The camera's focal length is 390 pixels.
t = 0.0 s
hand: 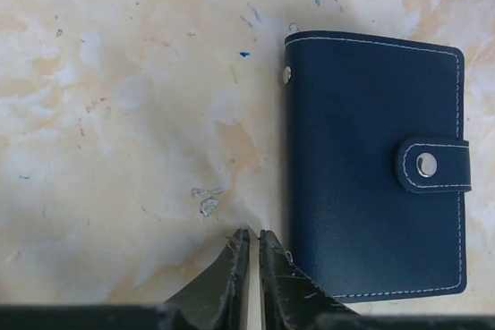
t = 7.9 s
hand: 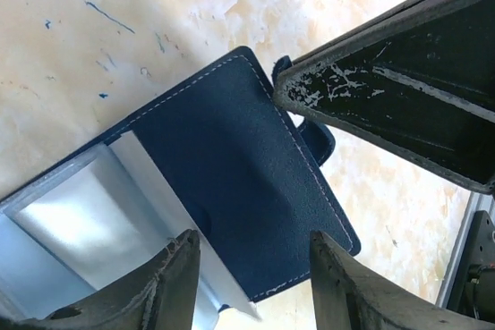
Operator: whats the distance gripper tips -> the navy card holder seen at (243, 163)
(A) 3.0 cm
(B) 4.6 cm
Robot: (A)
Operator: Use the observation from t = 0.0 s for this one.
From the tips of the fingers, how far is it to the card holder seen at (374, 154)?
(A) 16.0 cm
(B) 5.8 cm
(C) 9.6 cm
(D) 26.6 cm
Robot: (B)
